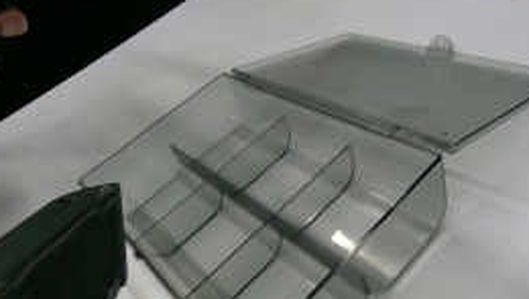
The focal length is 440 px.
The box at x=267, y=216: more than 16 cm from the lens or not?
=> yep
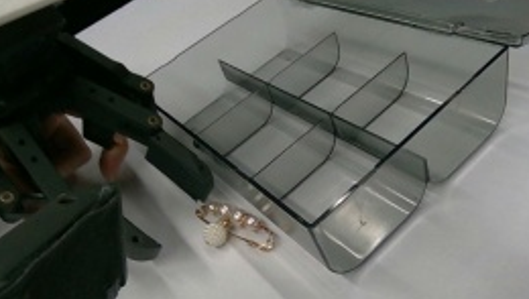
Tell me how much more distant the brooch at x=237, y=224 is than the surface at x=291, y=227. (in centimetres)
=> 3.4 cm
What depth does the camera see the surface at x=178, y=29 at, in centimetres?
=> 45.6 cm
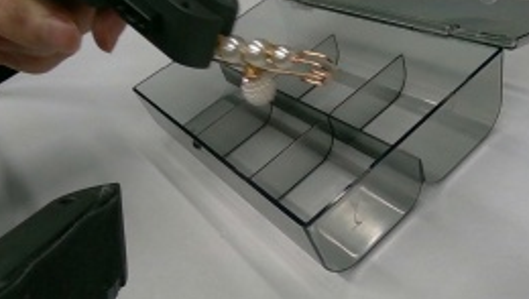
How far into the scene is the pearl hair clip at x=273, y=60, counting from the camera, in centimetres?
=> 14.7 cm
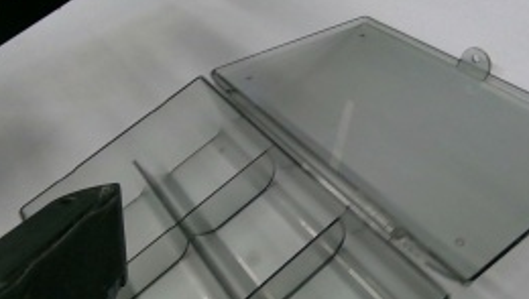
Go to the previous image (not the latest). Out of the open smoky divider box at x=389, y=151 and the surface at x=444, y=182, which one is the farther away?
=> the surface at x=444, y=182
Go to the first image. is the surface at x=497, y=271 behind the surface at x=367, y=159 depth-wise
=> nope
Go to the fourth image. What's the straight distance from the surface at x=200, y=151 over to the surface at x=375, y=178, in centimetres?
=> 11.4 cm
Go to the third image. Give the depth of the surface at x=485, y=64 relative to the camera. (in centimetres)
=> 18.9 cm
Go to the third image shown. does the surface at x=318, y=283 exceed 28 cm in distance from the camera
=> nope
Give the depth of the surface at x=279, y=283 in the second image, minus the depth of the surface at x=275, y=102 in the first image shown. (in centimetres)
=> -8.6 cm
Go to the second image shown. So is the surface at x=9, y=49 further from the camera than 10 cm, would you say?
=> yep
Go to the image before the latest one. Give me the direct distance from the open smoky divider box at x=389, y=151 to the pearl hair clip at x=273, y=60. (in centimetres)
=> 6.1 cm
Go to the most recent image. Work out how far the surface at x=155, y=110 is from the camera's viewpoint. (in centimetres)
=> 25.4 cm
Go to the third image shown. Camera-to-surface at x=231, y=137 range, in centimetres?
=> 28.0 cm
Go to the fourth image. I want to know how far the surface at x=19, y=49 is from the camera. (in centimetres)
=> 46.1 cm
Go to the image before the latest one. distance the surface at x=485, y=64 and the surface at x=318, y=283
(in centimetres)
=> 12.1 cm
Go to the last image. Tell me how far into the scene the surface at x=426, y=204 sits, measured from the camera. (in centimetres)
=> 21.5 cm
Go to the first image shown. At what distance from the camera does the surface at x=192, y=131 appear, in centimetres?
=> 32.1 cm
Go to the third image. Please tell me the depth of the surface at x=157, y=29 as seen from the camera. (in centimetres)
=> 15.4 cm
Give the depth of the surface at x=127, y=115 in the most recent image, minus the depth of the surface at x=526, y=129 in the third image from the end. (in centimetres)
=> 13.0 cm
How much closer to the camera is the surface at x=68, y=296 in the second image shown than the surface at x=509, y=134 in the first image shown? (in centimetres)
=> 17.9 cm
